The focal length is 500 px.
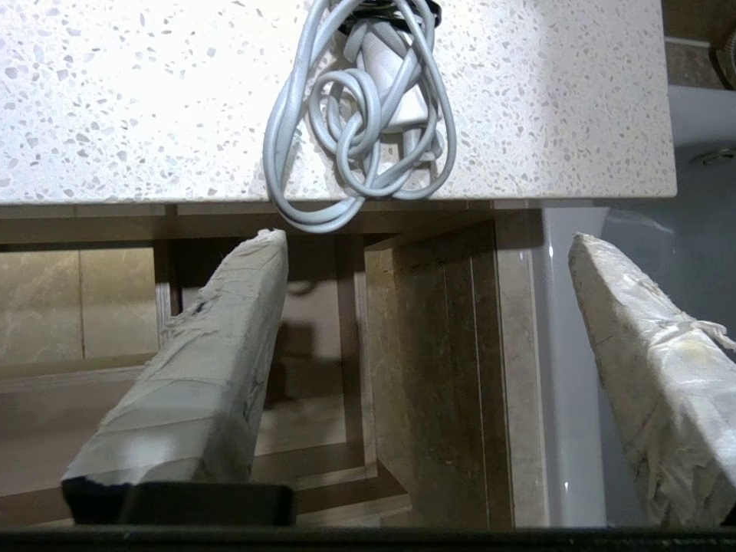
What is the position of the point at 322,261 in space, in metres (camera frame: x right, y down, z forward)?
(-0.076, -0.025, 0.836)

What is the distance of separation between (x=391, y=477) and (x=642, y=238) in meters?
0.754

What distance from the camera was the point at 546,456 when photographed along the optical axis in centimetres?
56.1

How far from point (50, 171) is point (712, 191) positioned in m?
1.009

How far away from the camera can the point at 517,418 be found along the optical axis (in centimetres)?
57.0

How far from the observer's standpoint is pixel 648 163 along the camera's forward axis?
0.316 meters

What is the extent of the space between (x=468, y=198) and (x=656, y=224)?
0.969 metres

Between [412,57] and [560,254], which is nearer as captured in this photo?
[412,57]

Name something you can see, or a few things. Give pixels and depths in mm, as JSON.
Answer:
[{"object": "marble panel", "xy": [449, 368], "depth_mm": 714}]

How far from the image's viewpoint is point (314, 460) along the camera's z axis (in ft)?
2.608

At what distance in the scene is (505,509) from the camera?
58.6 cm

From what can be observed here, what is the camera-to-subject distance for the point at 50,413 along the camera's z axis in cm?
72.0

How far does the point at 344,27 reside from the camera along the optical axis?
25.1 centimetres

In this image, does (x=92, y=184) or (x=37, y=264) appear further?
(x=37, y=264)

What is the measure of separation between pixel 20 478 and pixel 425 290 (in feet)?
2.096

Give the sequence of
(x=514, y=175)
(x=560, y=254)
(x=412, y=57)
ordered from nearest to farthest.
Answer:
(x=412, y=57) → (x=514, y=175) → (x=560, y=254)

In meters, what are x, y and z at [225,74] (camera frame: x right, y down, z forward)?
(-0.072, -0.102, 0.253)

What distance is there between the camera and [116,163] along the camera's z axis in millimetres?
237
